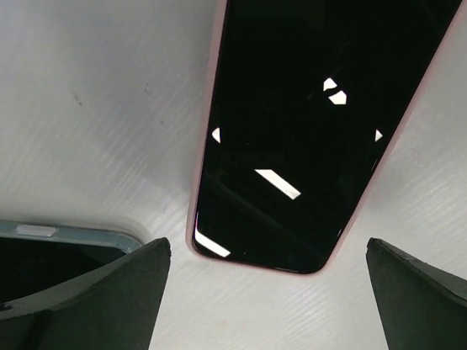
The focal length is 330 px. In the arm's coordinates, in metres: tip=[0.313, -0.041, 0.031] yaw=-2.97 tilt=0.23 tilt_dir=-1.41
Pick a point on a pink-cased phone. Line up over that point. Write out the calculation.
Pink-cased phone: at (310, 126)
Spot straight below the gripper: (267, 230)
Gap right in the picture ~ 0.017 m
Gap up in the picture ~ 0.053 m
Picture right, in the arm's axes = (cos(yaw), sin(yaw)) = (cos(-2.97), sin(-2.97)) = (-0.985, -0.171)
Picture up, in the arm's axes = (-sin(yaw), cos(yaw)) = (0.171, -0.985)
Move = gap right * picture right + gap up * picture up = 0.017 * (-0.985, -0.171) + 0.053 * (0.171, -0.985) = (-0.008, -0.055) m
New position = tip + move = (0.313, -0.041) + (-0.008, -0.055) = (0.305, -0.096) m
Length of the move = sqrt((-0.008)**2 + (-0.055)**2) = 0.056 m
Lined up before the move (within 0.02 m)? 0.056 >= 0.02, so no
